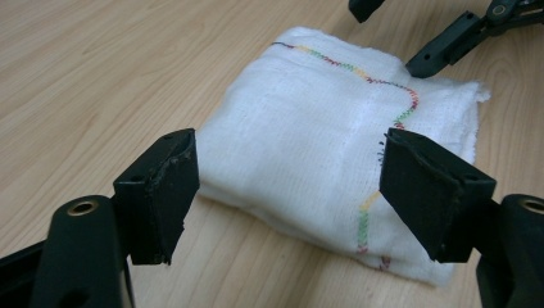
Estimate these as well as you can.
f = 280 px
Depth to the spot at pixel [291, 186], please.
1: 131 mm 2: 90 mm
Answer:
1
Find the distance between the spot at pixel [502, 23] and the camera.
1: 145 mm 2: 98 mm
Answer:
1
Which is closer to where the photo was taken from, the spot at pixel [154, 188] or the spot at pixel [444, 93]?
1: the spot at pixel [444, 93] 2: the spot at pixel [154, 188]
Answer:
2
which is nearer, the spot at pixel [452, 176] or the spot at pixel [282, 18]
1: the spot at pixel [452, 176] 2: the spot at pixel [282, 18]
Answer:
1
